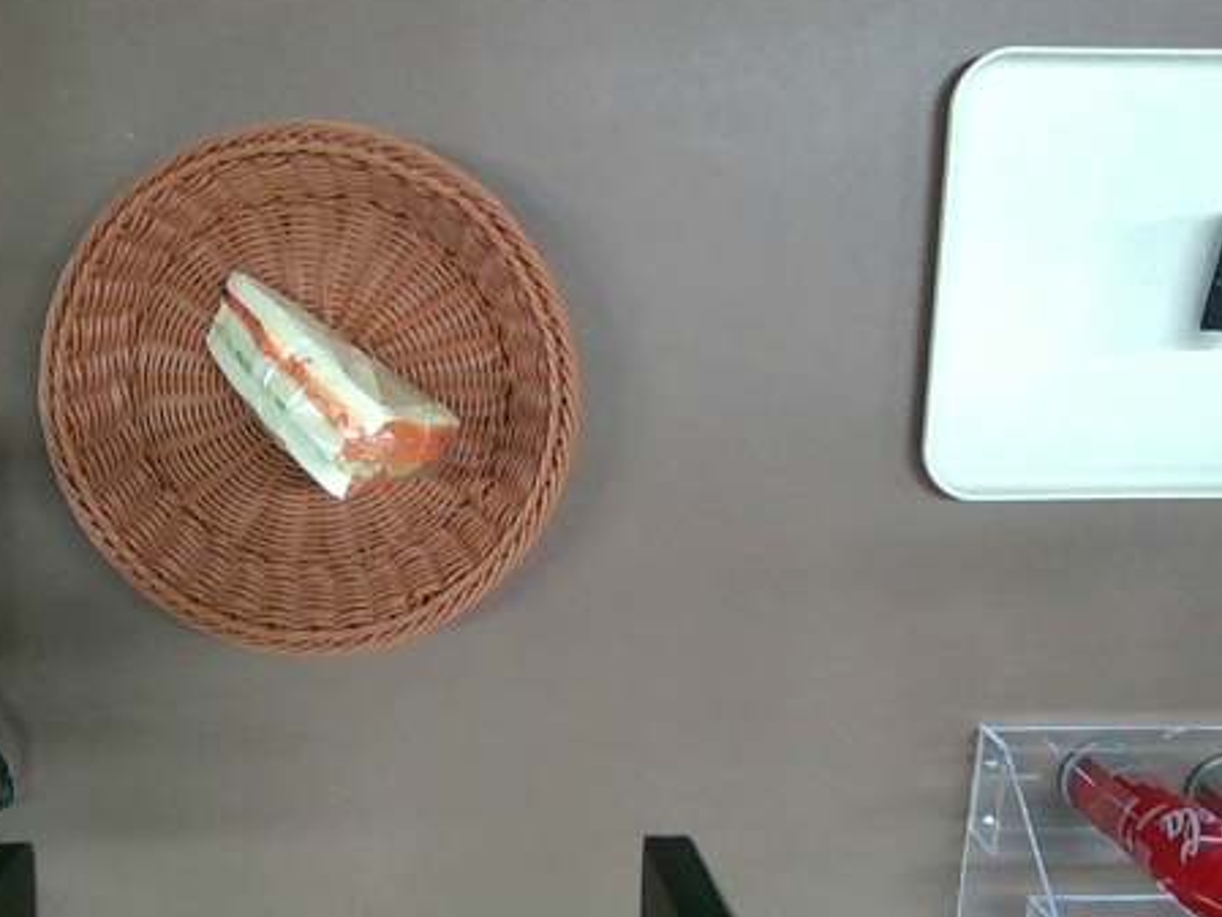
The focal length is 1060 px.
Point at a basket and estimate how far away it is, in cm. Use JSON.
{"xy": [159, 474], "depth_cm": 61.8}
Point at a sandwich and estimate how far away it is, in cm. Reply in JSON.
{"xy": [325, 382], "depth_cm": 52.2}
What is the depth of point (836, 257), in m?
0.621
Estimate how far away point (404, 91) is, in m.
0.595
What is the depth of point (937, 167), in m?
0.612
